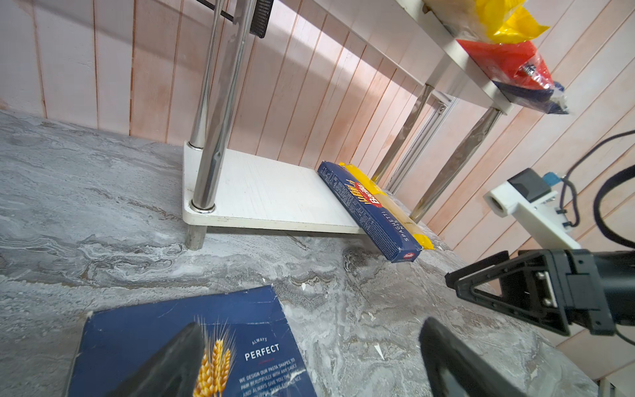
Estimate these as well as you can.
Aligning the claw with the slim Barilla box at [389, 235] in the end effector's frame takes 0.124 meters to the right and 0.116 meters down.
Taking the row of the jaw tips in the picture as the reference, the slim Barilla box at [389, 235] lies above it.
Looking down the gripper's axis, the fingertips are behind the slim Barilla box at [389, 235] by 0.235 meters.
